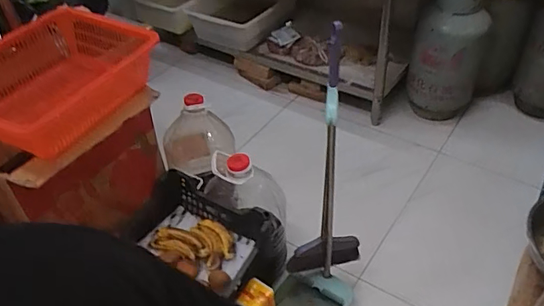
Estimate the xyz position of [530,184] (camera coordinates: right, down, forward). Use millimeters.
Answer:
(1002, 123, 1786)

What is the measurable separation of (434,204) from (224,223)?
0.96 m

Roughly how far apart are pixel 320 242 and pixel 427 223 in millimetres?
586

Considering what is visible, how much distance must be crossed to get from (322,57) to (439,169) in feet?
2.58

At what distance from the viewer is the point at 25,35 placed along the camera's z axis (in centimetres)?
110.8

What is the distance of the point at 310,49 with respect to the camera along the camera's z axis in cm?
234.3

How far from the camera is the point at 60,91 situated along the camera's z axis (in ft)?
3.46

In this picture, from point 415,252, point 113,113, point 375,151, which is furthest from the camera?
point 375,151

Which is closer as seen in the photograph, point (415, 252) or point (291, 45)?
point (415, 252)

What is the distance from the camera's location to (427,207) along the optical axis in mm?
1893

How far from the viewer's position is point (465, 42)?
6.415 feet

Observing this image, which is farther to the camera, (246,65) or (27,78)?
(246,65)

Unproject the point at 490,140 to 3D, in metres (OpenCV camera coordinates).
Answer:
(0.961, -0.055, 2.041)

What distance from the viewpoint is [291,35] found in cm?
239.7

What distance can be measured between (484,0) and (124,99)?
1582 mm

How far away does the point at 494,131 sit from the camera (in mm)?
2077

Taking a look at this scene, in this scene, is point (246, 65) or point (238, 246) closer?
point (238, 246)

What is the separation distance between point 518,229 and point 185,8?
180.7 cm

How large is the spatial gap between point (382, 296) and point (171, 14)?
167.5 centimetres

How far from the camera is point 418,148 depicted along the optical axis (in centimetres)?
213.3

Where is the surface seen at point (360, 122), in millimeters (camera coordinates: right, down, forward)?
(441, -148, 2319)

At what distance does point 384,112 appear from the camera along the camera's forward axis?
2.36 m

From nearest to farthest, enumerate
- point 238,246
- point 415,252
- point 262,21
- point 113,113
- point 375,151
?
point 113,113 → point 238,246 → point 415,252 → point 375,151 → point 262,21
